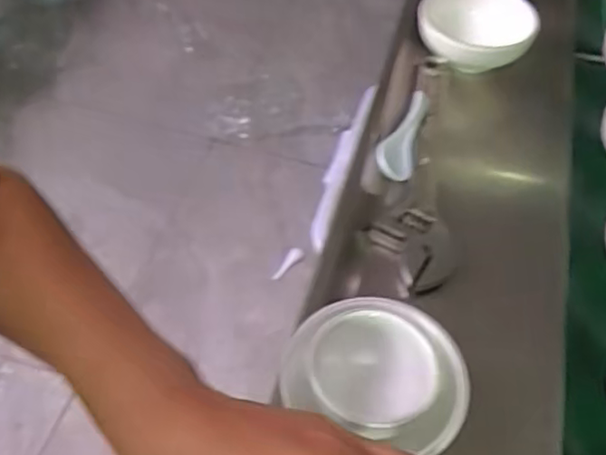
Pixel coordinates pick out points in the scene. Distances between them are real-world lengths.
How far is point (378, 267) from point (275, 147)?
1.319 metres

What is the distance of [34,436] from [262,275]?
1.980ft

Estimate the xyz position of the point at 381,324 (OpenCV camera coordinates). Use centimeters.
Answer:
(5.0, 6.2, 40.6)

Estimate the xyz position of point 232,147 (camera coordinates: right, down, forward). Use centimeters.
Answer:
(-20.3, -23.0, 182.9)

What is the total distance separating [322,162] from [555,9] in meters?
0.865

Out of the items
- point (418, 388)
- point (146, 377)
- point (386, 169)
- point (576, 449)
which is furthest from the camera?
point (386, 169)

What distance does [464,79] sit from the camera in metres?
0.680

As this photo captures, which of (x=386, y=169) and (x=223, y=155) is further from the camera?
(x=223, y=155)

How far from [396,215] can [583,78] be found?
384 millimetres

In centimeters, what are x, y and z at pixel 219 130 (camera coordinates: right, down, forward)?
(-24.3, -28.4, 185.8)

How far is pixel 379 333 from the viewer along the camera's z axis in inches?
16.28

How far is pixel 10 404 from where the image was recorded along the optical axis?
4.356 ft

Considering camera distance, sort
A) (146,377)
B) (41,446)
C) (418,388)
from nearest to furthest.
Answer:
(146,377)
(418,388)
(41,446)

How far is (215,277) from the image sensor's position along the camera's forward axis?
159.4 centimetres

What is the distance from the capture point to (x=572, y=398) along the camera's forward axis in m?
0.515

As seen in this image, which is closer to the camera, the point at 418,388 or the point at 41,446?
the point at 418,388

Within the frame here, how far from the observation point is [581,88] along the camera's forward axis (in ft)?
2.482

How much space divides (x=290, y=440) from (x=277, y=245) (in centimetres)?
136.1

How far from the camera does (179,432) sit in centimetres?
25.2

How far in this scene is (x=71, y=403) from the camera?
133.7 centimetres

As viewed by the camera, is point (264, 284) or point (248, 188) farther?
point (248, 188)

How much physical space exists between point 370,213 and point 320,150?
125.5 cm

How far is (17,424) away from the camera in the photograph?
1.312 meters
